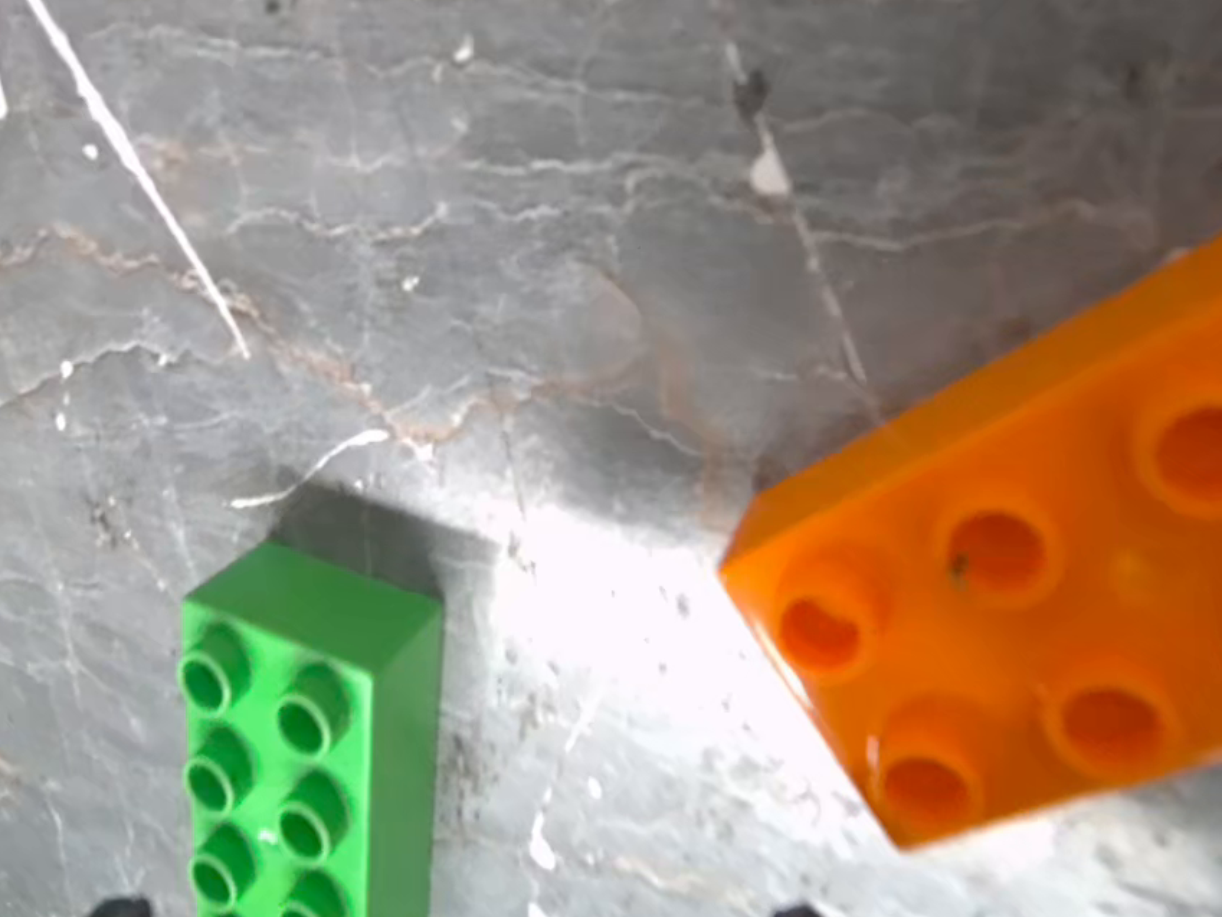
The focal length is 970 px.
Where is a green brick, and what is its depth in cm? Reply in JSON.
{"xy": [313, 651], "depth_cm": 12.4}
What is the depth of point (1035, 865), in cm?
10.7
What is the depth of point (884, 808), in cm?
8.8
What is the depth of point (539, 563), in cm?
12.7
